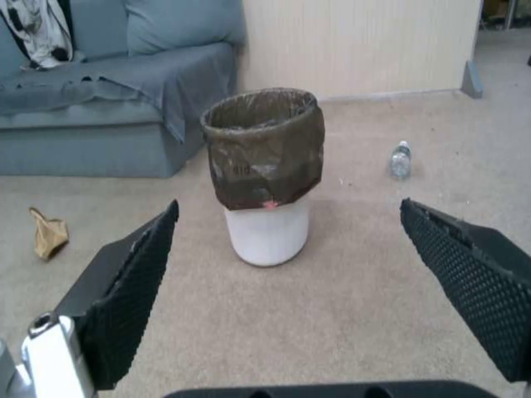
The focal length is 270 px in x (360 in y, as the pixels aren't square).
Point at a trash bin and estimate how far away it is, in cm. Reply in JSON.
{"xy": [264, 134], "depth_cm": 43.2}
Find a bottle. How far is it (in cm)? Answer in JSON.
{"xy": [401, 158], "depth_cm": 82.4}
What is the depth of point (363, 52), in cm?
146.8
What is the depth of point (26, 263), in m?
0.735
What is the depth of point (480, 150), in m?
0.894
